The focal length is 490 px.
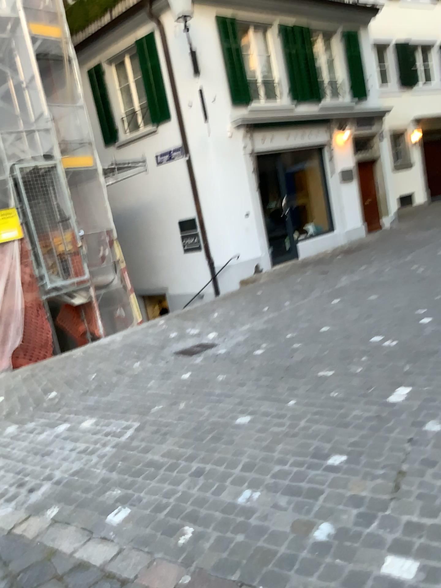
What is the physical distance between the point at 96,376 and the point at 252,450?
2.55 metres

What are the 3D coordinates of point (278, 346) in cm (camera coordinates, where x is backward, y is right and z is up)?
(-477, 57, -58)

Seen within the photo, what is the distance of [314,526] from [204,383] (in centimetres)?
216

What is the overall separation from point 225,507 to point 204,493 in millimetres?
186

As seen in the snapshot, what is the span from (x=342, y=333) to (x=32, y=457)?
292cm

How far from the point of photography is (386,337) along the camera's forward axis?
14.2 ft

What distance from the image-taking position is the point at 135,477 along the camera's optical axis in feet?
9.22

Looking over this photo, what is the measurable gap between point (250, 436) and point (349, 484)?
31.8 inches

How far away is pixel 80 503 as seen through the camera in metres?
2.66

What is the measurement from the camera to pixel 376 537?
1924 millimetres

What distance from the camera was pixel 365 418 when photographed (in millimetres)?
2916

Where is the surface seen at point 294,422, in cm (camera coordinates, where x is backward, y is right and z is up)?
(-306, 47, -85)

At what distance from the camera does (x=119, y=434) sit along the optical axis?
137 inches

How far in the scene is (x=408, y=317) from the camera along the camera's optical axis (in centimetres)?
475

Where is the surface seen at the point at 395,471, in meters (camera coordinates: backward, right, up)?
(-2.33, 0.84, -0.88)

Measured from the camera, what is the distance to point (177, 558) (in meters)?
2.08

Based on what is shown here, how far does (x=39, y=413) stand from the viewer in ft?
13.9
